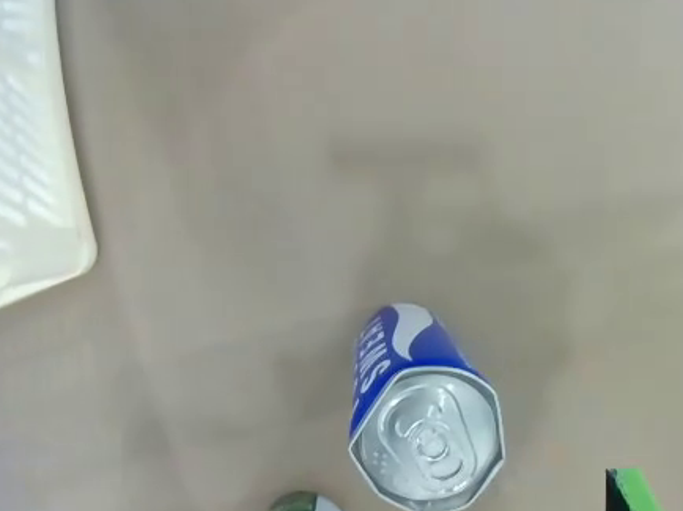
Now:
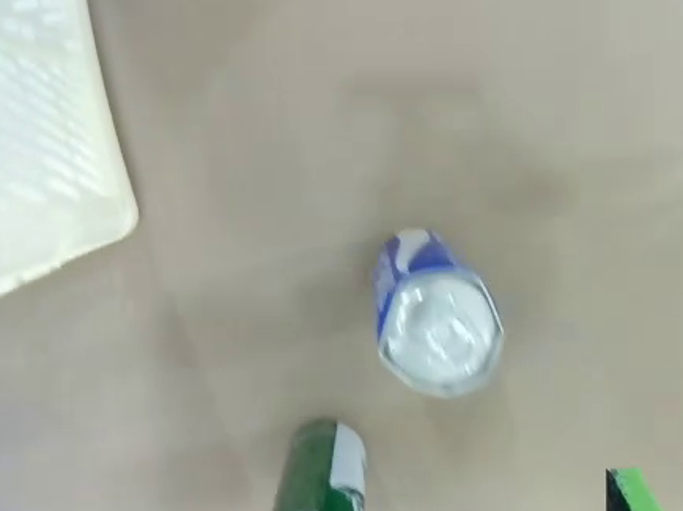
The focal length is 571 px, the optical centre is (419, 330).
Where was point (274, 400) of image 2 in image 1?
[246, 469]
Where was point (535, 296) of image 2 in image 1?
[546, 351]
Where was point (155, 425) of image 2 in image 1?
[111, 492]
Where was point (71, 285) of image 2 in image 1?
[22, 328]
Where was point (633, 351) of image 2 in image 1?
[654, 412]
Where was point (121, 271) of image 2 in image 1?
[77, 315]
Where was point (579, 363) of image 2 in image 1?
[595, 427]
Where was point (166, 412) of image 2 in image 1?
[124, 479]
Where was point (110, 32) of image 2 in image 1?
[78, 48]
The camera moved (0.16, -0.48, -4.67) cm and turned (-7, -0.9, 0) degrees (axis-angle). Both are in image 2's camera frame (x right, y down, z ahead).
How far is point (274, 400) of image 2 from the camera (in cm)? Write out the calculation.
Same point in image 1: (246, 469)
Lens distortion: too large to triangulate
Depth by eye ≈ 35.7 cm
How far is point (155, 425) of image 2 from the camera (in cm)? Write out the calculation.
Same point in image 1: (111, 492)
Lens distortion: too large to triangulate
Depth by eye ≈ 34.8 cm
